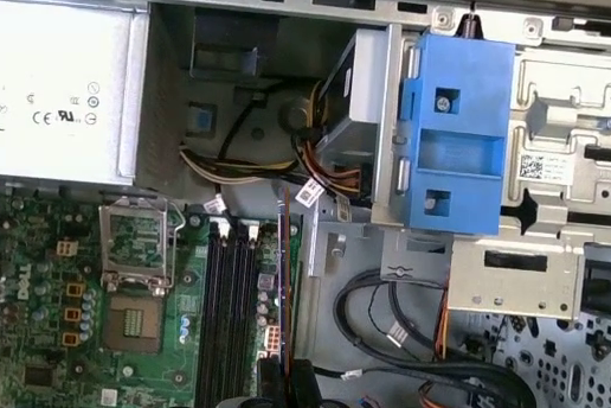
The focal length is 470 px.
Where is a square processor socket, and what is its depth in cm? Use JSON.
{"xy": [132, 329], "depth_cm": 34.8}
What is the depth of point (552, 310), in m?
0.207
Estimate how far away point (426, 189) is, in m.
0.196
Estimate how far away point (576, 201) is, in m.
0.207
